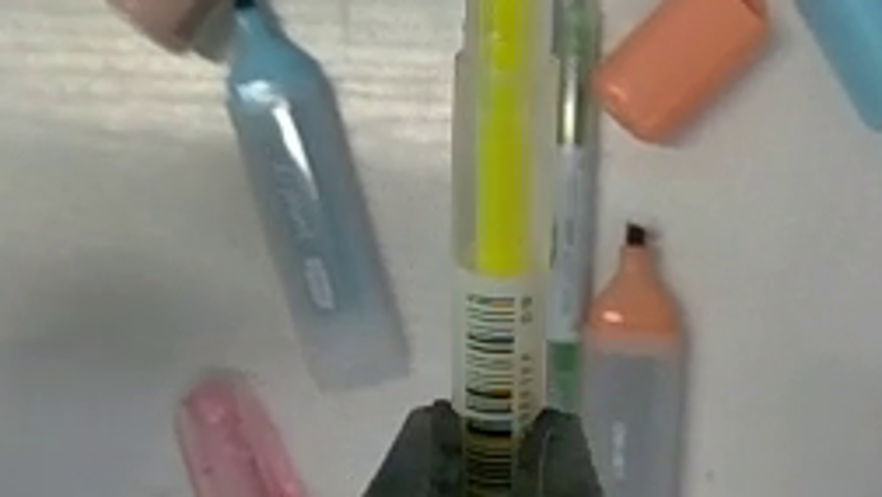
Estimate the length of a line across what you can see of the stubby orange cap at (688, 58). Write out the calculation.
True size ≈ 2.6 cm
Edges: (645, 15), (722, 92)
Size in pixels = √((722 − 645)² + (92 − 15)²) = 109 px
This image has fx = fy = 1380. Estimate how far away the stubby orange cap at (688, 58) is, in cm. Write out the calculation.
Depth = focal length × true size / size in pixels = 1380 × 2.6 / 109 = 32.9 cm
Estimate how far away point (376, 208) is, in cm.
35.1
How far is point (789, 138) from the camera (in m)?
0.334
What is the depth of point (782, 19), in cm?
33.3
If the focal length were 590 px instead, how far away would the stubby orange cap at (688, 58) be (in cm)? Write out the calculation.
Depth = focal length × true size / size in pixels = 590 × 2.6 / 109 = 14.1 cm
